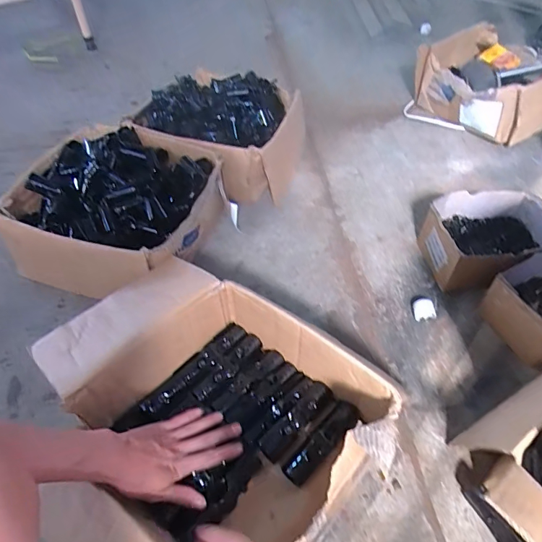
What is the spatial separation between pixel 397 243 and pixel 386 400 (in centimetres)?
40.2

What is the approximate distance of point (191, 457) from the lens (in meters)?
0.568

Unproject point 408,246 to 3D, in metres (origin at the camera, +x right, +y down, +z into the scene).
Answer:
(0.272, -0.048, 0.870)

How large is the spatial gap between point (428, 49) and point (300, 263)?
74.0 cm

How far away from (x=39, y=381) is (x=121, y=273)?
215 millimetres

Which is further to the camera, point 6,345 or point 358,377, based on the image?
point 6,345

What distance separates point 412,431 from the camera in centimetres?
65.0

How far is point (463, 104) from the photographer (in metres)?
1.087

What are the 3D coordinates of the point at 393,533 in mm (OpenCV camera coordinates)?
(158, 340, 570)

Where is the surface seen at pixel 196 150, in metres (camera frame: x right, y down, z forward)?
(-0.152, -0.244, 0.895)

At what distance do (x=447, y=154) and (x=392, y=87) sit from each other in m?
0.494

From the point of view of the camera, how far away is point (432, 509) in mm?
583

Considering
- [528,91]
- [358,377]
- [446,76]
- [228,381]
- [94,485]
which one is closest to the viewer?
[94,485]

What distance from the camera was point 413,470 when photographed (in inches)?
24.14

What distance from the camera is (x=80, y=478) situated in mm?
468

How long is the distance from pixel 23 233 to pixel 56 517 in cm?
46.6

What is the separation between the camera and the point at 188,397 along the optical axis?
2.168 ft

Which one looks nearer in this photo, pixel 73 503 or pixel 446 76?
pixel 73 503

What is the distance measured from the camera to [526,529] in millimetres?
375

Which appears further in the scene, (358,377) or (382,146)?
(382,146)

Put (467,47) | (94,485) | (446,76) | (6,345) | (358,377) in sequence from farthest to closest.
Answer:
(467,47), (446,76), (6,345), (358,377), (94,485)

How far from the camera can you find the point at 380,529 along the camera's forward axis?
0.573 meters

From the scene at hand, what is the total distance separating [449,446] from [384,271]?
33.4 centimetres
